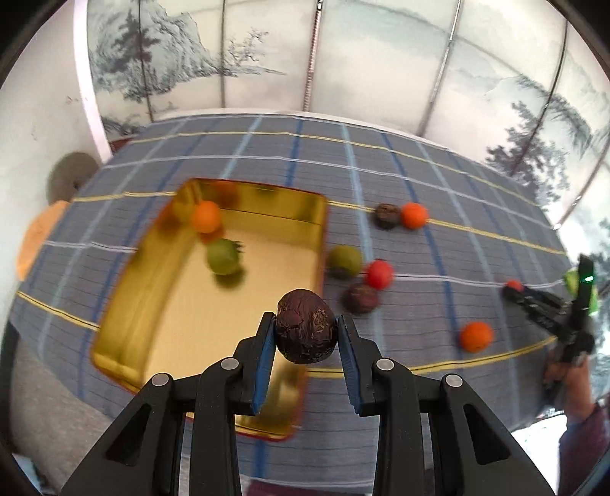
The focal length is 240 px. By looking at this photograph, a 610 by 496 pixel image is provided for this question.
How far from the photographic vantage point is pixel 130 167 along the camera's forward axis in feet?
1.14

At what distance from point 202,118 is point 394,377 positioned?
2.162 ft

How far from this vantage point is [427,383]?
6.8 centimetres

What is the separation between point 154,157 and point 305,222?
1.160ft

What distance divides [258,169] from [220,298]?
228mm

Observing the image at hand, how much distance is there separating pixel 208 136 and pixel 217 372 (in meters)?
0.50

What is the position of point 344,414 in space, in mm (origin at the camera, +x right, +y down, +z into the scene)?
(34, 133, 167)

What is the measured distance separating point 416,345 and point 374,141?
1.459 feet

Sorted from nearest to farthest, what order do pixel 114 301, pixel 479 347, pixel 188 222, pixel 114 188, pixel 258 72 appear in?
pixel 114 301
pixel 479 347
pixel 188 222
pixel 114 188
pixel 258 72

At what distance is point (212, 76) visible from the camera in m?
0.83

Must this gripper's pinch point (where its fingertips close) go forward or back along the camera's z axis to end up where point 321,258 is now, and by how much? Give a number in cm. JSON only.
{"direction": "forward", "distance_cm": 7.5}

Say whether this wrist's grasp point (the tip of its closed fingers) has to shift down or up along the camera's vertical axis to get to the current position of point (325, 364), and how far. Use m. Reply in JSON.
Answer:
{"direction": "down", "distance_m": 0.059}

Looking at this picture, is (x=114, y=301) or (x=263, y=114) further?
(x=263, y=114)

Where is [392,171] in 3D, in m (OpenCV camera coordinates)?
(0.162, -0.162, 0.396)

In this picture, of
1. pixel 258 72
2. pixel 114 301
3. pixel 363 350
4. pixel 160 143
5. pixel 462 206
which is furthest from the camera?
pixel 258 72

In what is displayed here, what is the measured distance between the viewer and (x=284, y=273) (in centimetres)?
24.5

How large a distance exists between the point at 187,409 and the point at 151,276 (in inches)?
7.84

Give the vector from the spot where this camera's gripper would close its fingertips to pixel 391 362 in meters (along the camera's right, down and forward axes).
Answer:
(0.032, 0.004, -0.054)

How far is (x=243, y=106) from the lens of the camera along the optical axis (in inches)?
36.65

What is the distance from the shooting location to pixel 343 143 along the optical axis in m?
0.44

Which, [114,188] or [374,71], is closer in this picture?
[114,188]

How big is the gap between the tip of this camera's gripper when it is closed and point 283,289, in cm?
10.5

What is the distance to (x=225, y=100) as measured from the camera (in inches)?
37.21

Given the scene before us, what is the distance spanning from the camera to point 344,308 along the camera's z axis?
0.741 feet

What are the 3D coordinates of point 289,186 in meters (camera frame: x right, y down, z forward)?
(-0.024, -0.107, 0.334)

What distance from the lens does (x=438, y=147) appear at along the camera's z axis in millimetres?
530

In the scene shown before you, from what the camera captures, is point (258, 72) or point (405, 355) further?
point (258, 72)
